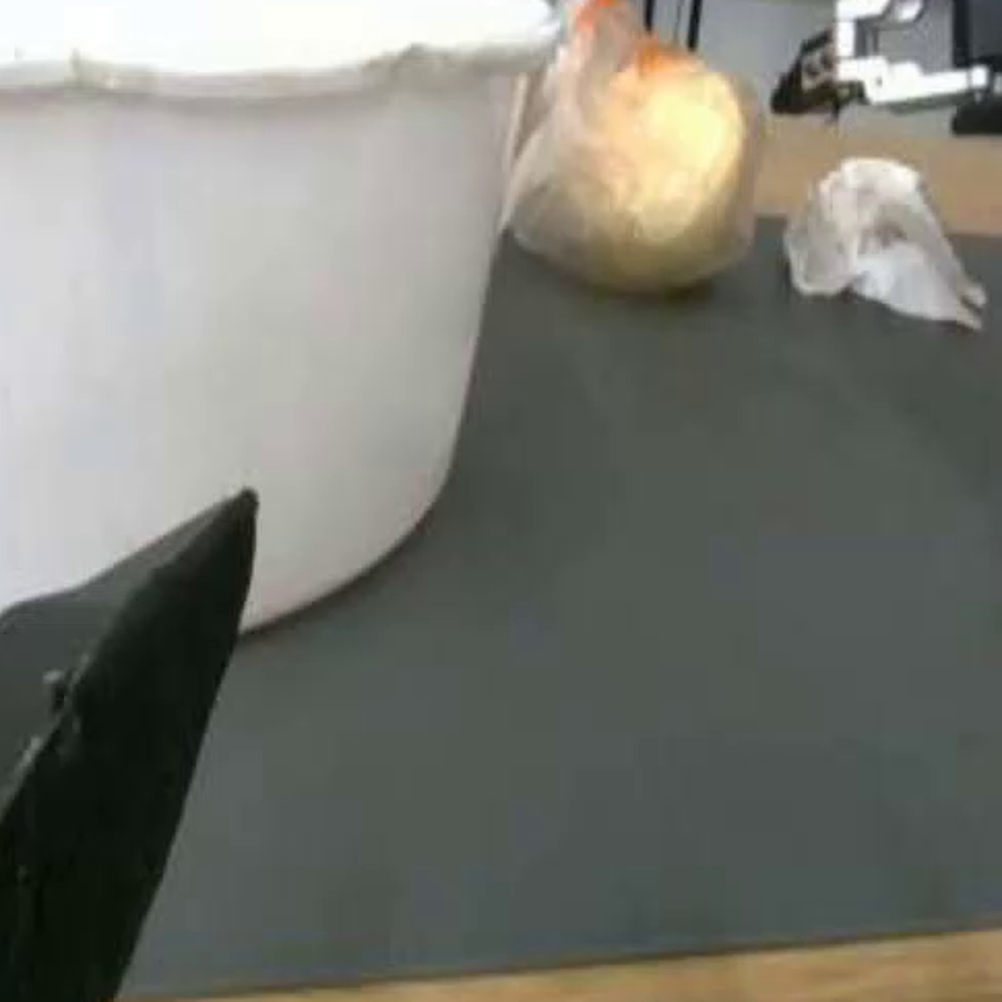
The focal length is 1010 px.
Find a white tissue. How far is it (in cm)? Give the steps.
Pixel: (866, 234)
Endpoints: (879, 301), (907, 168)
Apparent size = sqrt((907 - 879)^2 + (301 - 168)^2) = 136 px
True size ≈ 6.2 cm
Distance = focal length * true size / apparent size = 1010 * 6.2 / 136 = 46.0 cm
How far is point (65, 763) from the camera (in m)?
0.086
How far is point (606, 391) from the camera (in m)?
0.330
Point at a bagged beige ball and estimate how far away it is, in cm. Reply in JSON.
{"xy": [639, 141], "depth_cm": 39.3}
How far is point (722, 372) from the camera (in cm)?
35.5
